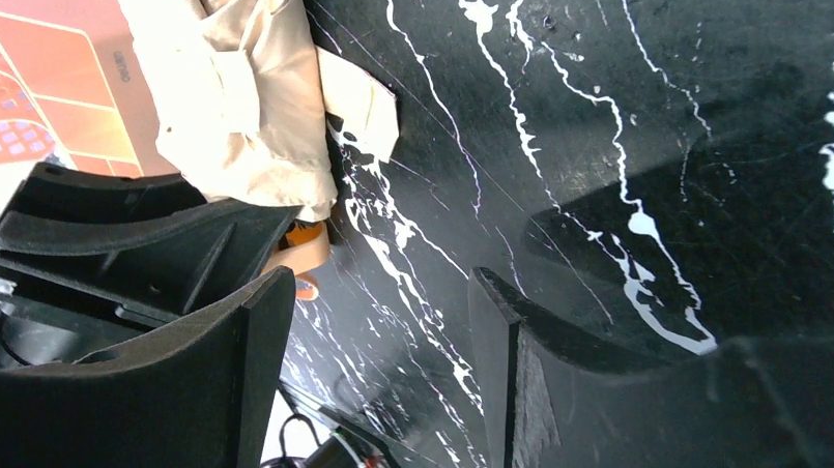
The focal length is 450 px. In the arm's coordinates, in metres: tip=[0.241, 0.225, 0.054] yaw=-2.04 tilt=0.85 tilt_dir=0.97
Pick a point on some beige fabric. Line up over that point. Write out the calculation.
Beige fabric: pixel (232, 64)
Going straight down, the gripper lands at: (463, 219)
Error right in the image ≈ -0.080 m
Error up in the image ≈ 0.046 m
Image right, in the arm's axes = (cos(yaw), sin(yaw)) = (cos(-2.04), sin(-2.04)) = (-0.452, -0.892)
Image up, in the arm's axes = (-sin(yaw), cos(yaw)) = (0.892, -0.452)
Move = error right × image right + error up × image up = -0.080 × (-0.452, -0.892) + 0.046 × (0.892, -0.452) = (0.077, 0.051) m
New position = tip + move = (0.241, 0.225) + (0.077, 0.051) = (0.318, 0.276) m
Distance to move = √(0.077² + 0.051²) = 0.092 m
Lined up before moving (within 0.02 m)? 0.092 ≥ 0.02, so no
